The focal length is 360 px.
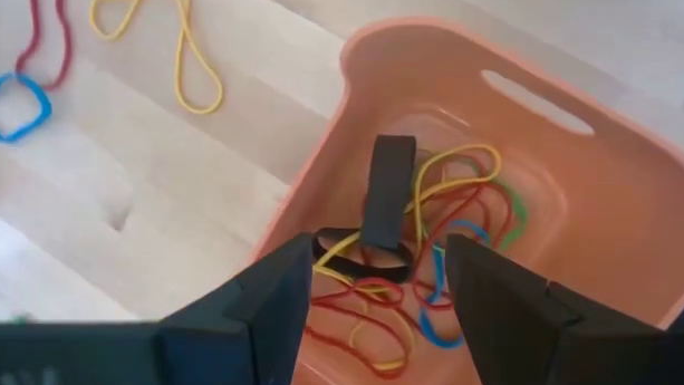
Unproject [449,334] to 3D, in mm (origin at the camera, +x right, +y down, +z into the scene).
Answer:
(61, 81, 207)

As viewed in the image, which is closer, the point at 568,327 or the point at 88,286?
the point at 568,327

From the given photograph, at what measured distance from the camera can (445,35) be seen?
0.415ft

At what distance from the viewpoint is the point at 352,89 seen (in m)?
0.16

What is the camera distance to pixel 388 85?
176mm

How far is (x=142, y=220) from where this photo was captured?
0.25 m

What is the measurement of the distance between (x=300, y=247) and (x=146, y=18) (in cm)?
23.0

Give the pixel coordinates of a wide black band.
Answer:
(386, 207)

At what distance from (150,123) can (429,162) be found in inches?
7.30

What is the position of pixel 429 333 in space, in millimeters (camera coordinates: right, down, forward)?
(50, 81, 209)

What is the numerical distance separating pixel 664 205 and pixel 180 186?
9.89 inches

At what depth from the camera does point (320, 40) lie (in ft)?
0.70

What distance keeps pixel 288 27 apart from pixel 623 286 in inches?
8.35

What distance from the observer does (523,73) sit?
0.12 m

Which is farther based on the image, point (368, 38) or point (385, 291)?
point (385, 291)

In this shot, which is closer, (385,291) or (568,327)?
(568,327)

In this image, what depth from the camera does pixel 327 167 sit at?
0.20 metres

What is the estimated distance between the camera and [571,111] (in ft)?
0.41

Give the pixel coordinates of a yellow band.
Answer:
(184, 30)
